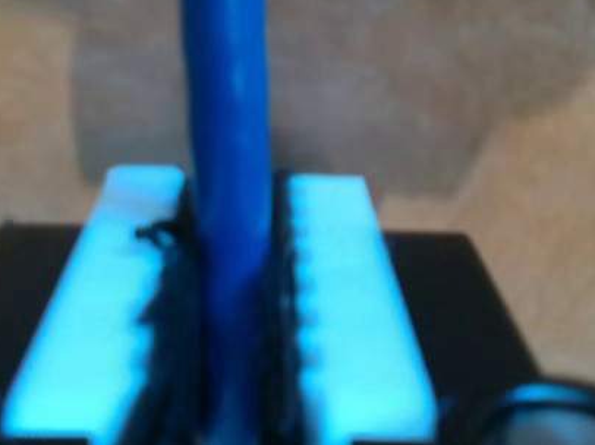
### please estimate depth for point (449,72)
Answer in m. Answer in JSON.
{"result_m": 0.132}

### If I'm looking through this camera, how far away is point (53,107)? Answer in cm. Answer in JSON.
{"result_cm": 13.8}

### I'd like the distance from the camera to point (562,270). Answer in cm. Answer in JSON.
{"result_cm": 14.8}

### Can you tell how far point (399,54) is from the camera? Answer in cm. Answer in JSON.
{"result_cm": 13.1}

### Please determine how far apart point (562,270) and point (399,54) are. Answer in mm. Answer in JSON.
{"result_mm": 46}

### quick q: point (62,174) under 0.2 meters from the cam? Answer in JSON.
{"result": true}

